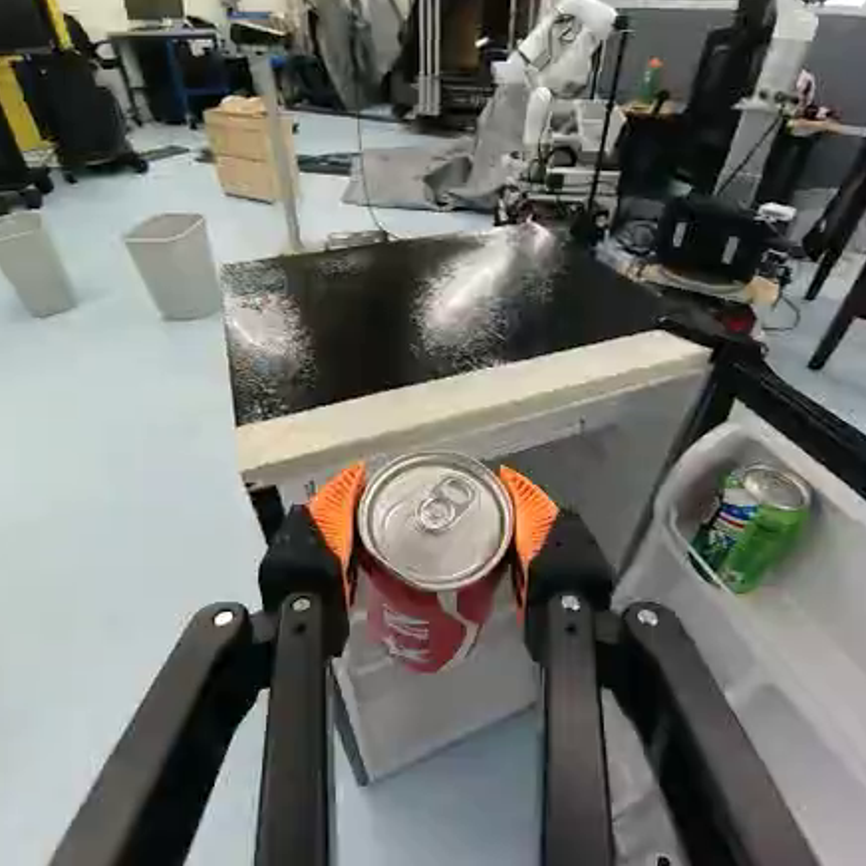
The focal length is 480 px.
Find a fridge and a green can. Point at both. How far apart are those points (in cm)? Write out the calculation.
Fridge: pixel (469, 406), depth ≈ 38.8 cm
Green can: pixel (753, 529), depth ≈ 38.9 cm
Gap across the image ≈ 25.4 cm
Depth gap = 38.9 - 38.8 = 0.1 cm
Distance = √(gap across the image² + depth gap²) = √(25.4² + 0.1²) = 25.4 cm
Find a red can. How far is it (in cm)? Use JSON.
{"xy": [437, 561], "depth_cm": 16.0}
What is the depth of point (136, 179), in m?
4.09
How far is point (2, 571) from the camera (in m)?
1.15
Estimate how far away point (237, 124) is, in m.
3.15
